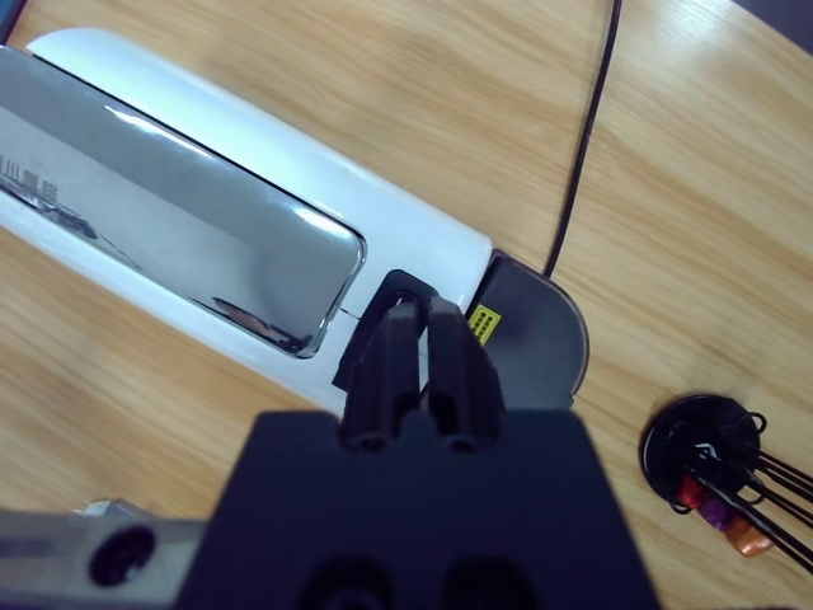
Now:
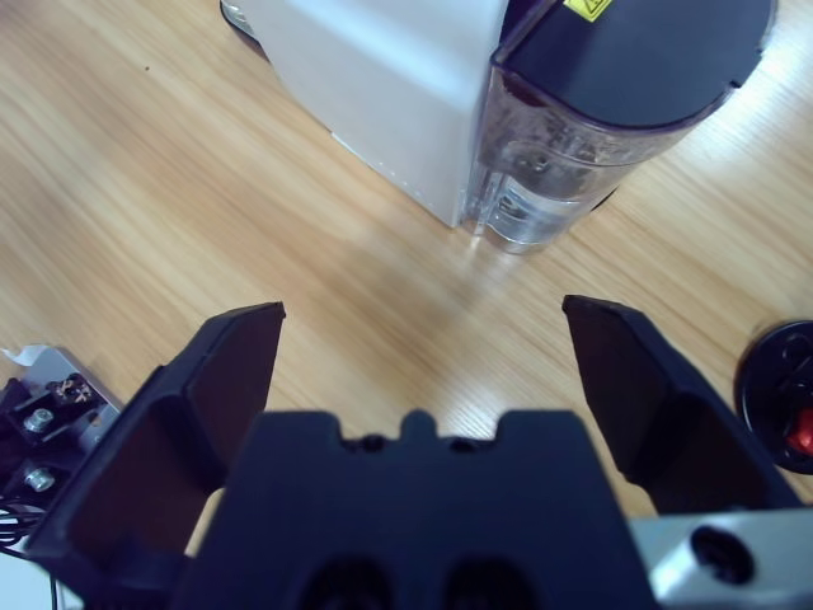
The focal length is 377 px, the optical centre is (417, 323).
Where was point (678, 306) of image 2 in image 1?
[591, 397]
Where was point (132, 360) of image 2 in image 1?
[177, 500]
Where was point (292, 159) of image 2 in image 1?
hidden
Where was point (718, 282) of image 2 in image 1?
[622, 374]
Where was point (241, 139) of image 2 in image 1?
hidden
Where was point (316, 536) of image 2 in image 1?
on the gripper
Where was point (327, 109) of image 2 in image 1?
hidden
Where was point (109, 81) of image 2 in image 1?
[79, 274]
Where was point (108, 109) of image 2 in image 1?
[88, 300]
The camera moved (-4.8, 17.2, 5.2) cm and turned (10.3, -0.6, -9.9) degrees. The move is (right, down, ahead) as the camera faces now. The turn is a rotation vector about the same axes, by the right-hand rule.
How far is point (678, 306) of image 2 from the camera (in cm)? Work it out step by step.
Same point in image 1: (591, 397)
Lens distortion: small
Corrected for the turn = (591, 397) rotated by (-10.3, 0.6, 9.9) degrees = (584, 503)
Parallax in y = 503 - 306 = 197 px
Pixels from centre = 503 - 323 = 180 px
Depth = (focal length * move down - pixels from centre * move ahead) / parallax = (377 * 17.2 - 180 * 5.2) / 197 = (6484.4 - 936) / 197 = 5548.4 / 197 = 28.2 cm
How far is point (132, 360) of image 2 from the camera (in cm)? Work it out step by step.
Same point in image 1: (177, 500)
Lens distortion: small
Corrected for the turn = (177, 500) rotated by (-10.3, 0.6, 9.9) degrees = (124, 539)
Parallax in y = 539 - 360 = 179 px
Pixels from centre = 539 - 323 = 216 px
Depth = (focal length * move down - pixels from centre * move ahead) / parallax = (377 * 17.2 - 216 * 5.2) / 179 = (6484.4 - 1123.2) / 179 = 5361.2 / 179 = 30.0 cm
